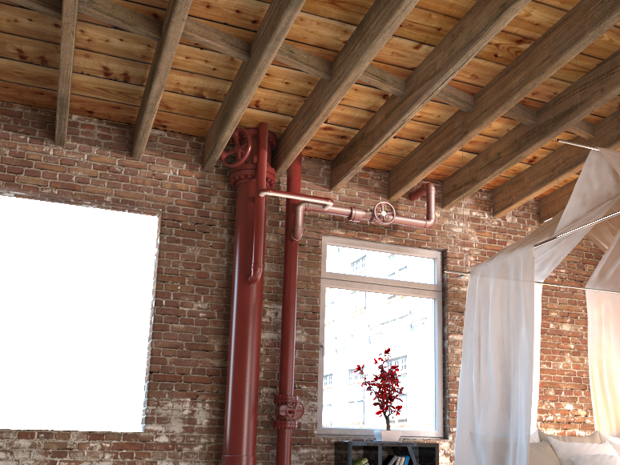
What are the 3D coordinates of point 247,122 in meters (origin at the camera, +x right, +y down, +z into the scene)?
(-0.52, -0.90, 5.93)

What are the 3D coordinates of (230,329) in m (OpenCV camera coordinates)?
(-0.63, 0.78, 5.63)

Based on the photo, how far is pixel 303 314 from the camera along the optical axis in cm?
609

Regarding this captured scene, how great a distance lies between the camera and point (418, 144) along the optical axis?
6245 millimetres

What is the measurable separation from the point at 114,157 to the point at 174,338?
156 cm

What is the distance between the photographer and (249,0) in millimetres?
4514

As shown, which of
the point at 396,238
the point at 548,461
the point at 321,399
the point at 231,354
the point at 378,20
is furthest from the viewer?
the point at 396,238

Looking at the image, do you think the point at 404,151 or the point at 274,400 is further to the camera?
the point at 404,151

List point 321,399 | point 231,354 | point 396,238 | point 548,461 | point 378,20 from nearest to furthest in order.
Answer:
point 378,20
point 548,461
point 231,354
point 321,399
point 396,238

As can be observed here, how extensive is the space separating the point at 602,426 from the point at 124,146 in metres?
4.47

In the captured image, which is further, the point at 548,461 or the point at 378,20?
the point at 548,461

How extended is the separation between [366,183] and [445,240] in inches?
37.8

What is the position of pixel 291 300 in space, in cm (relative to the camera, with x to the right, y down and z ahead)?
(-15, 56, 583)

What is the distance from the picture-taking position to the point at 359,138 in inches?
237

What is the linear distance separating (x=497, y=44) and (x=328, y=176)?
2142 millimetres

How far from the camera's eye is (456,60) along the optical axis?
15.1 feet

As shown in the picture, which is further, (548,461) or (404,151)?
(404,151)

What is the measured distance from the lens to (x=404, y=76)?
207 inches

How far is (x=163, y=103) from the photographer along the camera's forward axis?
569 centimetres

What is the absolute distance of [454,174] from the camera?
676cm

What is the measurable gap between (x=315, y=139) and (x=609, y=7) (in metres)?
2.70

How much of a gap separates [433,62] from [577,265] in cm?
345

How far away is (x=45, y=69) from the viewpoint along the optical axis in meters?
5.28
